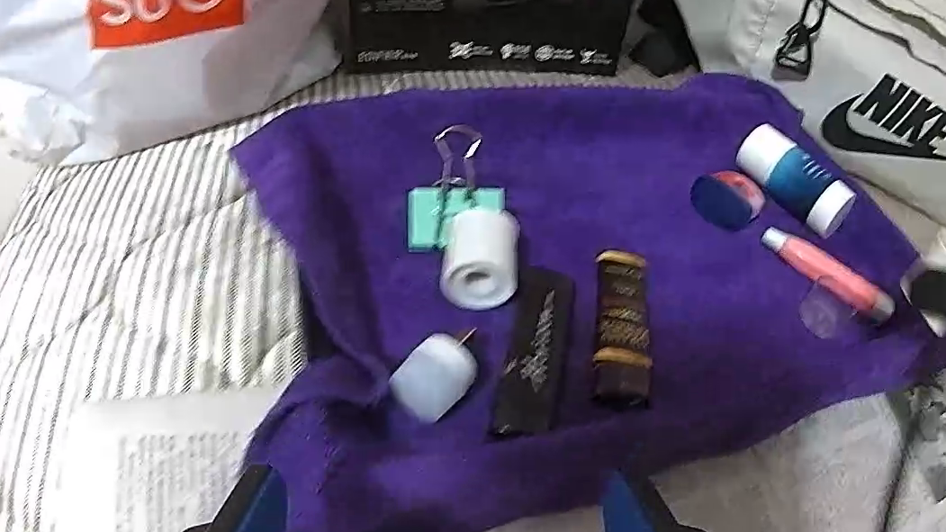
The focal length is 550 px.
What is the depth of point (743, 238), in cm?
27.2
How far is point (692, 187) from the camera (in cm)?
28.2
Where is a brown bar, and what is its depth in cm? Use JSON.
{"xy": [621, 336], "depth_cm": 21.1}
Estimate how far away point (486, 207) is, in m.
0.244
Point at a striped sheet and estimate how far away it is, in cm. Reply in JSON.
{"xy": [112, 246], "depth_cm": 25.2}
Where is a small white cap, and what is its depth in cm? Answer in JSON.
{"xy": [434, 376], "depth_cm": 18.6}
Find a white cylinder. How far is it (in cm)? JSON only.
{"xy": [482, 259], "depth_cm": 21.0}
